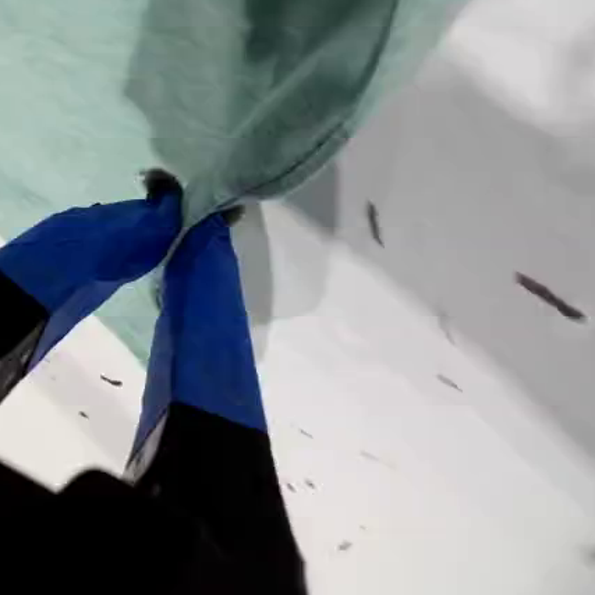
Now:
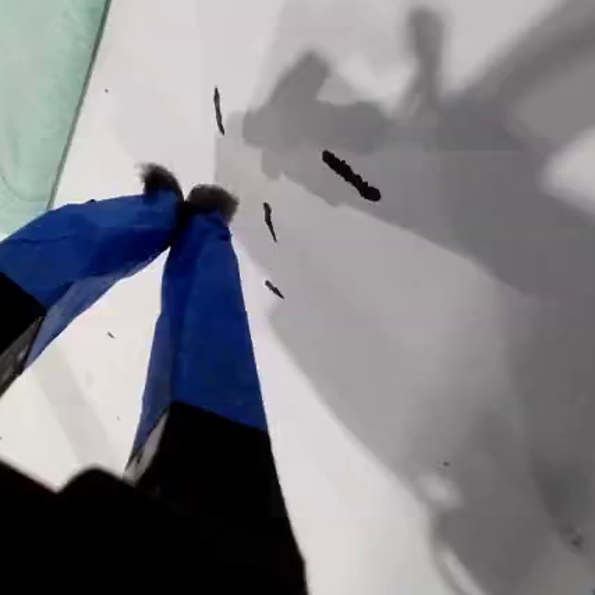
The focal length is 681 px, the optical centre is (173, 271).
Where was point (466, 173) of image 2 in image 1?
out of view
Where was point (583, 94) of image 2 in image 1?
out of view
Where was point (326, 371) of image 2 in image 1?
[528, 462]
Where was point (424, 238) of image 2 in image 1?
out of view
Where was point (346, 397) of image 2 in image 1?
[549, 483]
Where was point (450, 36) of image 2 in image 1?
out of view
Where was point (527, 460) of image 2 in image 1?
out of view
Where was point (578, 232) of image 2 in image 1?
out of view
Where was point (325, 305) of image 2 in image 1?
[534, 411]
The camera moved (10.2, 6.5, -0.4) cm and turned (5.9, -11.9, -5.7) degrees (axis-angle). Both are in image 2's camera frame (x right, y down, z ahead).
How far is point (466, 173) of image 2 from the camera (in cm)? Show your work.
Match in image 1: out of view, so can't triangulate
Depth by eye ≈ 14.0 cm
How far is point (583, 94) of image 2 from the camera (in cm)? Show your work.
Match in image 1: out of view, so can't triangulate
Depth by eye ≈ 12.1 cm
